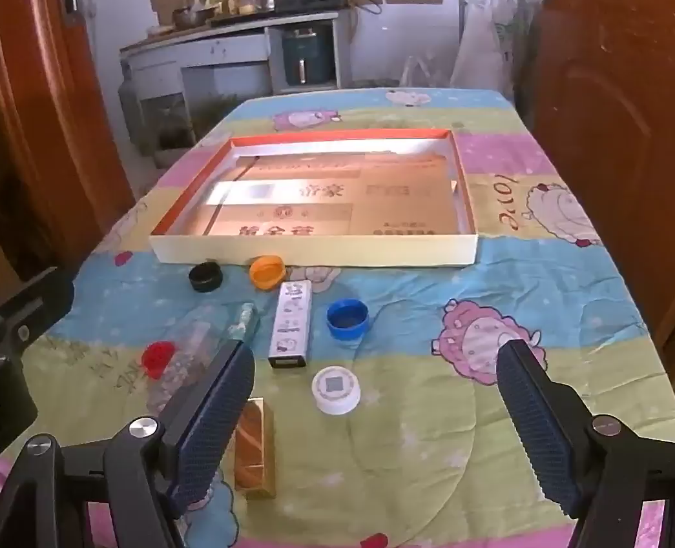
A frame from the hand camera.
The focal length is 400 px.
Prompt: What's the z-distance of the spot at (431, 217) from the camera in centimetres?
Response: 37.6 centimetres

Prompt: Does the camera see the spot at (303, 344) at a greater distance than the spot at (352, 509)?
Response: yes

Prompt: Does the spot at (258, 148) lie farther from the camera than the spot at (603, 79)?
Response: no

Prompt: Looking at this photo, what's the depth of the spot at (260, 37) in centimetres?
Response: 158.6 centimetres

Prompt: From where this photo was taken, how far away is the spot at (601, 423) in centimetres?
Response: 6.7 centimetres

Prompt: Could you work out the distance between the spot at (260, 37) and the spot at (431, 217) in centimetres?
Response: 165.2 centimetres

